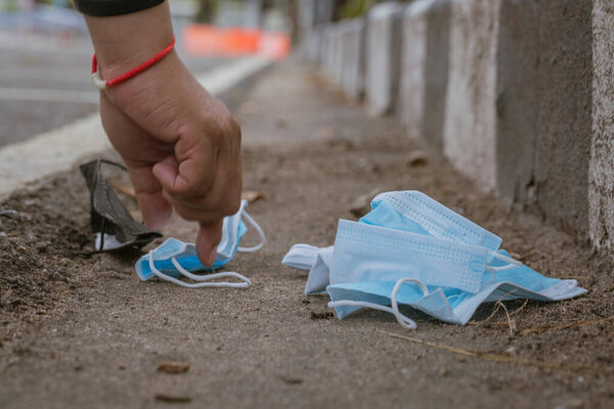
The distance of the red string bracelet at [130, 73] from the black face mask at [112, 214] is about 24.4 centimeters.
Checking the black face mask at [112, 214] against the red string bracelet at [130, 73], the one with less depth is the red string bracelet.
Measured end to end, the red string bracelet at [130, 73] is approximately 6.2 centimeters.
